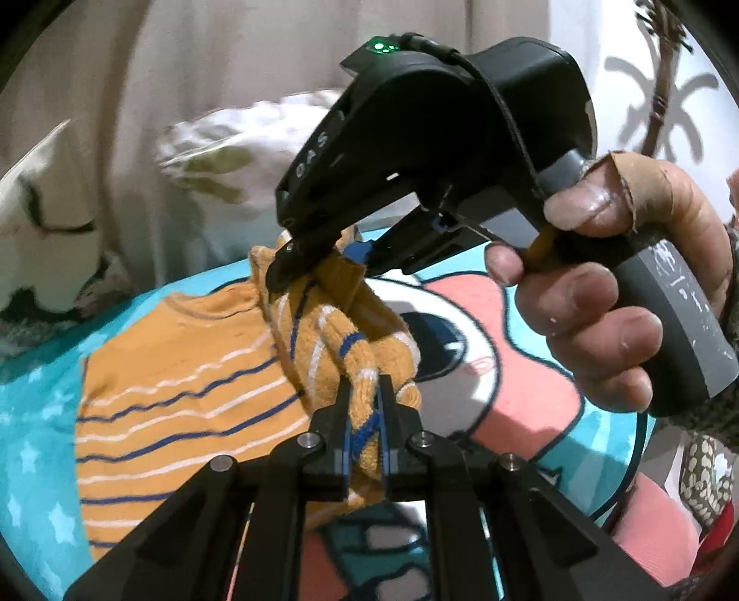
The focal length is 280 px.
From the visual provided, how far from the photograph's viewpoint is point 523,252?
93mm

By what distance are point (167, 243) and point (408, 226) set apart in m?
0.357

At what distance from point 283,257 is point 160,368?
0.188 m

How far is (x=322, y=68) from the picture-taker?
26.2 cm

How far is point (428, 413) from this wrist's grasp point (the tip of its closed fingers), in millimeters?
136

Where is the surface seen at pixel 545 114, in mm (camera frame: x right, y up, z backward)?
(58, 63, -62)

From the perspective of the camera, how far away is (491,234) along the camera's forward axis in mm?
102

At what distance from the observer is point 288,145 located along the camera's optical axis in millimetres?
275

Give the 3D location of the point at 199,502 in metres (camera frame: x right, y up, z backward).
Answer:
(-0.042, -0.049, -0.050)

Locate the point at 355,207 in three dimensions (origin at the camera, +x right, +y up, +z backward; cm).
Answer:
(-0.5, 4.4, -11.8)

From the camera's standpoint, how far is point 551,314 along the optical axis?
8.6 centimetres

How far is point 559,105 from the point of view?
0.189ft

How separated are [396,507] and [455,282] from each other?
283 millimetres

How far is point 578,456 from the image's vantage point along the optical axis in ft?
0.662

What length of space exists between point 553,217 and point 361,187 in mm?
74

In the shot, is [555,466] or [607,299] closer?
[607,299]

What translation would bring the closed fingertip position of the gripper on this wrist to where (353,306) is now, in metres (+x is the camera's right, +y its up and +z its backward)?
(-0.007, 0.036, -0.025)

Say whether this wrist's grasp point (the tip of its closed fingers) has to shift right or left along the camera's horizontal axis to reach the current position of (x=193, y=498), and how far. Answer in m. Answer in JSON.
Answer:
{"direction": "left", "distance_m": 0.044}

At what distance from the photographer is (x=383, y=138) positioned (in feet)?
0.270

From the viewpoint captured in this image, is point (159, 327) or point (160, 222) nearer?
point (159, 327)

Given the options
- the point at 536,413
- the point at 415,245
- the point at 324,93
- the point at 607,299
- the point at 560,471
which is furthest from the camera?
the point at 324,93

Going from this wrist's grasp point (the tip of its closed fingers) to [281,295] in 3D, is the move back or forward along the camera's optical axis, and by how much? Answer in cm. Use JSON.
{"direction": "forward", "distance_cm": 3.8}

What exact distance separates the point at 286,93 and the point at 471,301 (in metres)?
0.353

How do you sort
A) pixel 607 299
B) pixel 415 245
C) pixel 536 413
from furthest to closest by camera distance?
pixel 536 413 > pixel 415 245 > pixel 607 299

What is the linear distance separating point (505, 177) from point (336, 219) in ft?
0.246

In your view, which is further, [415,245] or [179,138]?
[179,138]

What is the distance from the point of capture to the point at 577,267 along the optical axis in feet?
0.249
